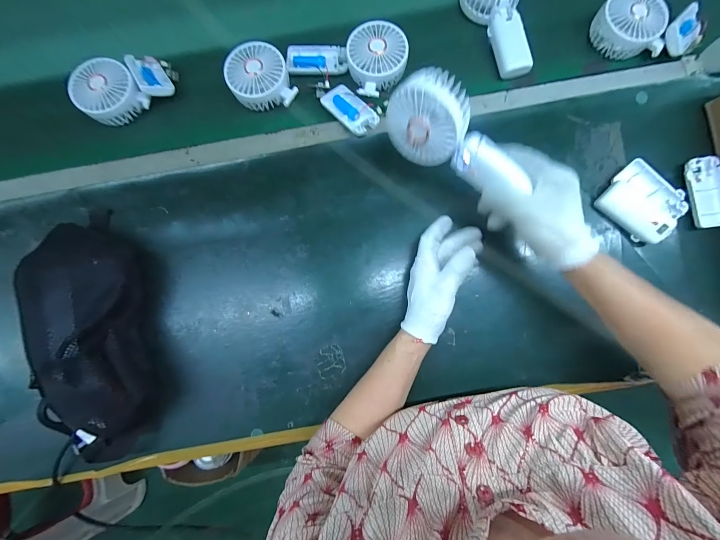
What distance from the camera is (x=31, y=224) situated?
1.417 feet

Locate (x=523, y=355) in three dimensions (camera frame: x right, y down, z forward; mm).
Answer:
(221, 116, 409)

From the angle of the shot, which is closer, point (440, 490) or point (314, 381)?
point (440, 490)

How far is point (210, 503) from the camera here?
48.22 inches

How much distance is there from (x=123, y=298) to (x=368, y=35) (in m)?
0.48

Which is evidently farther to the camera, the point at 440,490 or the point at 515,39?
the point at 515,39

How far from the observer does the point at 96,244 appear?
0.40 m

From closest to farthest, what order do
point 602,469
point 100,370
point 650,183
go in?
1. point 602,469
2. point 100,370
3. point 650,183

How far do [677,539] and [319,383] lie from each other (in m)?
0.34

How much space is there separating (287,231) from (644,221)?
486mm

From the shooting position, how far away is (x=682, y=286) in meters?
0.42

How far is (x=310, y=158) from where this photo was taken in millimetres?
442

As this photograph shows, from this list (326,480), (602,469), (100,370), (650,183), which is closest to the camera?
(602,469)

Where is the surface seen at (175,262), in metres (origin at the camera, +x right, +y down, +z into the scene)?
(-0.260, -0.011, 0.426)

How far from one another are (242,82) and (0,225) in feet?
1.36

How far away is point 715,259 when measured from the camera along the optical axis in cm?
41.4

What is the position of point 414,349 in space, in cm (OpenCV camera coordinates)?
(6.3, 9.2, 35.2)

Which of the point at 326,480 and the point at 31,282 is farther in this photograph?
the point at 31,282

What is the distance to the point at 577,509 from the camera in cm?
21.3

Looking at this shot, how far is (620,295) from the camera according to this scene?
1.024 feet

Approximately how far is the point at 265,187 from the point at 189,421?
341 mm

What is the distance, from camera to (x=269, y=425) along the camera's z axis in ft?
1.34

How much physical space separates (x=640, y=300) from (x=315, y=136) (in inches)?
17.40
